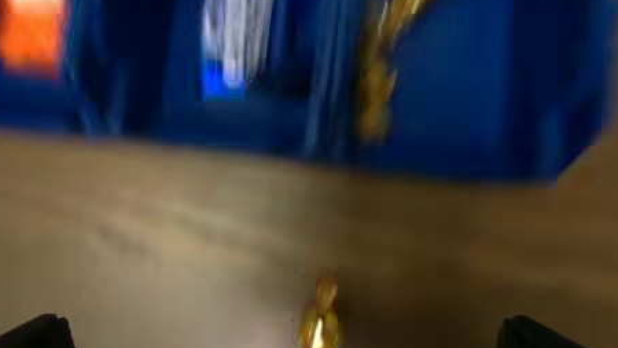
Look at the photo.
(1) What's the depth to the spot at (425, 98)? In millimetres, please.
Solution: Approximately 245 millimetres.
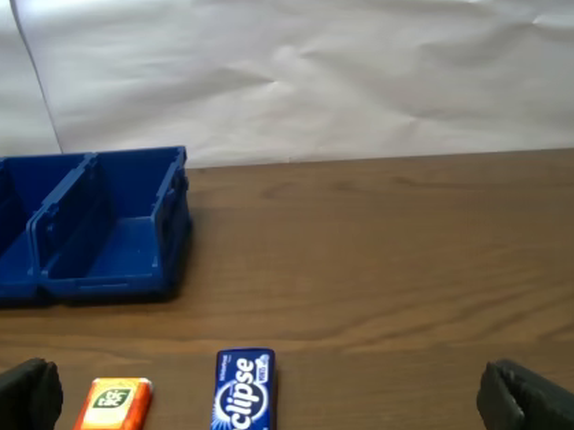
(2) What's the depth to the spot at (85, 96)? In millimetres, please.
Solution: Approximately 564 millimetres.
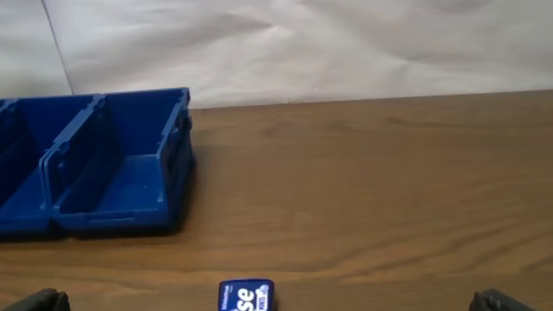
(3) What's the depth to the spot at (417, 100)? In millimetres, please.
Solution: Approximately 620 millimetres.
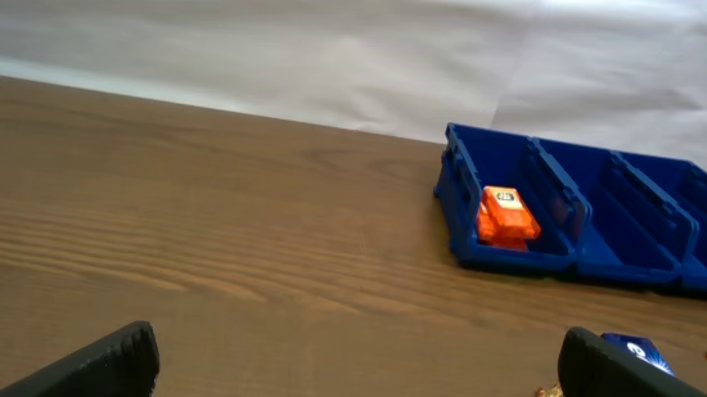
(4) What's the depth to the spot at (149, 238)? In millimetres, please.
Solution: Approximately 359 millimetres.
